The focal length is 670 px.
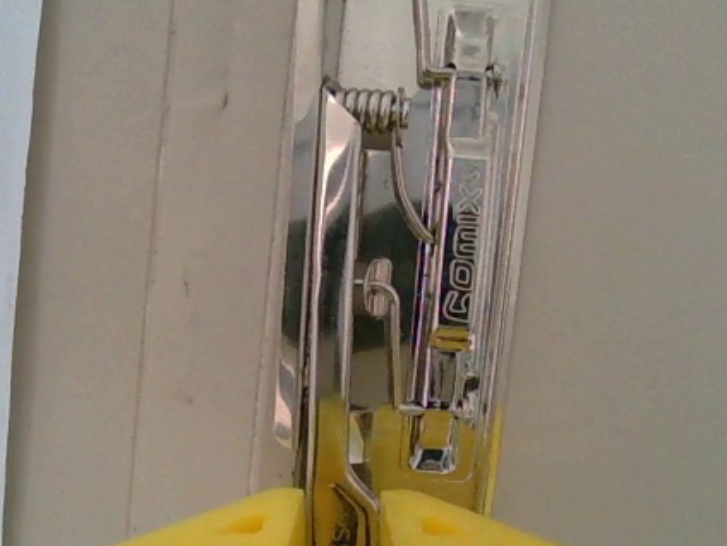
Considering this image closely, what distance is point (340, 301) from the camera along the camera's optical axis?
97mm

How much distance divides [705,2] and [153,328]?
0.099m

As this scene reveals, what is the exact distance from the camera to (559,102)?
4.16 inches

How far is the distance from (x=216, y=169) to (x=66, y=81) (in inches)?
1.08

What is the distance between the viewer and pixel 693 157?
10.6cm

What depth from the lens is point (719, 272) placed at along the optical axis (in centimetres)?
10.5

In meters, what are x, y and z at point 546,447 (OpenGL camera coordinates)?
(0.028, -0.027, -0.104)

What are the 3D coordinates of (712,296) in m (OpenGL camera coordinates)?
(0.054, -0.004, -0.105)

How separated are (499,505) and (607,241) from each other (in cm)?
4.4

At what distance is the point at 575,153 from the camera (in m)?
0.105

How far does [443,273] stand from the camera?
99 mm

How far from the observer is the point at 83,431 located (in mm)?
103

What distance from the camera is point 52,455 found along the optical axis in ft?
0.338

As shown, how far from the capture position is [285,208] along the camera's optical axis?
0.103m

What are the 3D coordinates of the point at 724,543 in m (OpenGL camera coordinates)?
(0.057, -0.043, -0.105)

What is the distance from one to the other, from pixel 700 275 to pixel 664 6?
0.136 feet

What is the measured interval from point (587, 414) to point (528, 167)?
0.129ft

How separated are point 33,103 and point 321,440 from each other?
6.9cm
